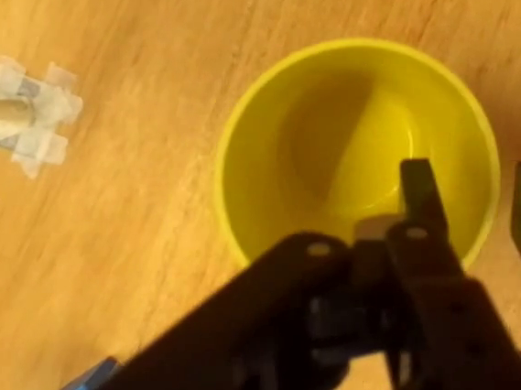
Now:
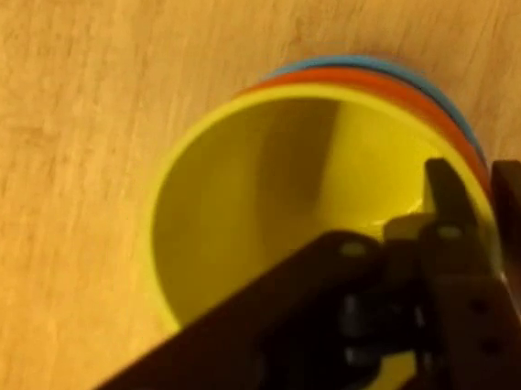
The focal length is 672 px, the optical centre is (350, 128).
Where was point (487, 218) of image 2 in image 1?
on the gripper
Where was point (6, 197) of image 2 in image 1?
hidden
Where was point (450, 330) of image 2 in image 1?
on the gripper
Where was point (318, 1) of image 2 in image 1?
out of view
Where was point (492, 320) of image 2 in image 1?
on the gripper
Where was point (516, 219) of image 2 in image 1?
on the gripper
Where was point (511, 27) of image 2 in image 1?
out of view
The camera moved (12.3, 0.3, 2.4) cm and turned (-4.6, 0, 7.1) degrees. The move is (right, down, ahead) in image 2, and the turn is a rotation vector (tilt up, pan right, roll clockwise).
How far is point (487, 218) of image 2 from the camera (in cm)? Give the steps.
Same point in image 1: it moves with the camera, so can't triangulate
Depth by eye ~ 14.6 cm
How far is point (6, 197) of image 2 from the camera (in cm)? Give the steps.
Same point in image 1: hidden, so can't triangulate
Depth by eye ~ 27.0 cm
